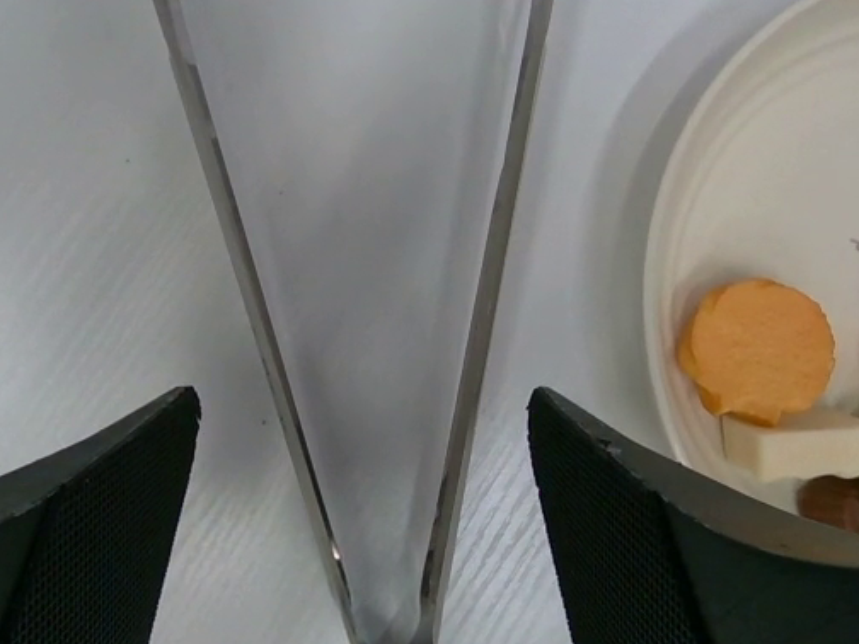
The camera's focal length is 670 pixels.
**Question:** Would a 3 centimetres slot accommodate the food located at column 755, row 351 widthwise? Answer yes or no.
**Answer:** No

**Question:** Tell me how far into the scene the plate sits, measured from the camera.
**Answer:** 20.4 centimetres

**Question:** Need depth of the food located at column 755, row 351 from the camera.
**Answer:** 18.9 centimetres

